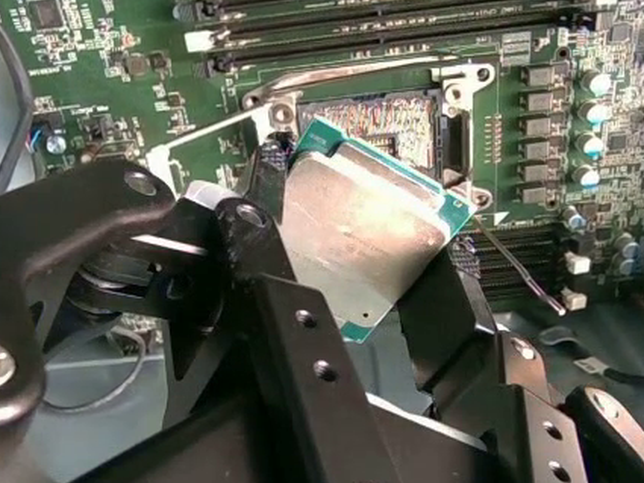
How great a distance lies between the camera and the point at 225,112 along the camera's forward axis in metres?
0.25

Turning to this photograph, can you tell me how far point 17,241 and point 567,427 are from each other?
0.276 ft

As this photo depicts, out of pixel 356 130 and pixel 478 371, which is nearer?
pixel 478 371

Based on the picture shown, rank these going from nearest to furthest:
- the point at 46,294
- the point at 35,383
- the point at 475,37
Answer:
the point at 35,383 < the point at 46,294 < the point at 475,37

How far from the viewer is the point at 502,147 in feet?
0.85

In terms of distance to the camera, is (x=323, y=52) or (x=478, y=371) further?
(x=323, y=52)

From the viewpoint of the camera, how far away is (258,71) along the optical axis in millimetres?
242

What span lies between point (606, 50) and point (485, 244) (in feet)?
0.31

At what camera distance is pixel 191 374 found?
10.8 cm

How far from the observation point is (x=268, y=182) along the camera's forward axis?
14.4cm

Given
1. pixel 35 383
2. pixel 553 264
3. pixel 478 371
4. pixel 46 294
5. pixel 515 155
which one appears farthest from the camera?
pixel 553 264

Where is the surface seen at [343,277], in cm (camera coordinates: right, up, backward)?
(0.5, -0.9, -15.2)

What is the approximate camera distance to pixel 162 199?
0.352 feet

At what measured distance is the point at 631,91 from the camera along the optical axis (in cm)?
24.9

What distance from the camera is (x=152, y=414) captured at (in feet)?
0.87

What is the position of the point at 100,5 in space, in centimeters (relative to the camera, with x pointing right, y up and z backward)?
(-8.5, 9.1, -23.1)

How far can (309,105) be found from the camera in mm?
246

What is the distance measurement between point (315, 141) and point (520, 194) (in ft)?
0.50

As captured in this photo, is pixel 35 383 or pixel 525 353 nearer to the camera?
pixel 35 383

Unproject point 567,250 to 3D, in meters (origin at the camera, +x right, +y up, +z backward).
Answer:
(0.112, -0.004, -0.274)

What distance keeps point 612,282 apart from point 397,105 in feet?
0.46

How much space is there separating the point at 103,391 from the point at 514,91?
22.9 centimetres
